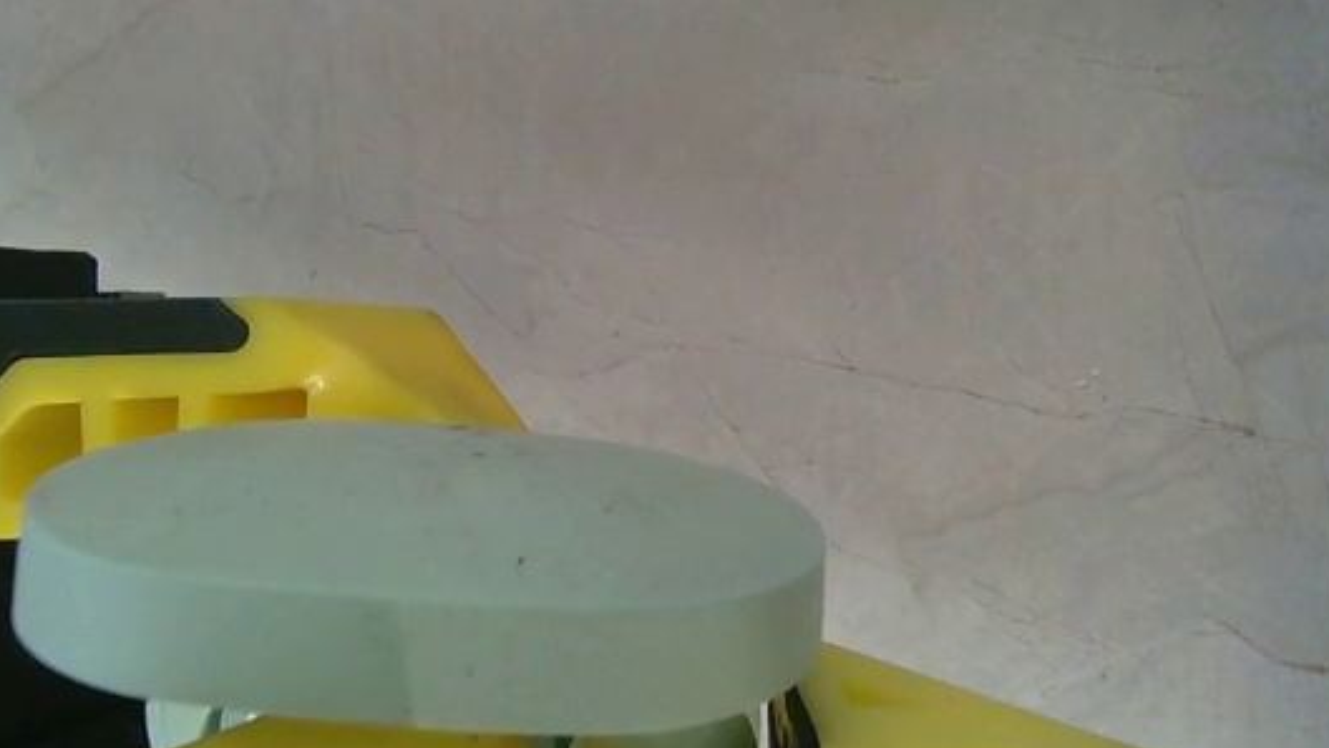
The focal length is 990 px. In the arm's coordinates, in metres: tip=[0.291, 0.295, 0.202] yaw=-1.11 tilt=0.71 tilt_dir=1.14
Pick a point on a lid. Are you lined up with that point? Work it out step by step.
Lid: pixel (414, 580)
Where the gripper would land if lowered straight down: (643, 691)
Offset right in the picture ~ 0.005 m (as if seen from straight overhead; perspective puts the point's pixel left of the landing spot)
Offset up in the picture ~ 0.017 m
Picture right, in the arm's axes = (cos(yaw), sin(yaw)) = (cos(-1.11), sin(-1.11)) = (0.445, -0.896)
Picture up, in the arm's axes = (-sin(yaw), cos(yaw)) = (0.896, 0.445)
Move = offset right * picture right + offset up * picture up = 0.005 * (0.445, -0.896) + 0.017 * (0.896, 0.445) = (0.017, 0.003) m
Target = tip + move = (0.291, 0.295) + (0.017, 0.003) = (0.308, 0.298) m
Distance to move = sqrt(0.017**2 + 0.003**2) = 0.017 m
Lined up (within 0.02 m)? 0.017 < 0.02, so yes
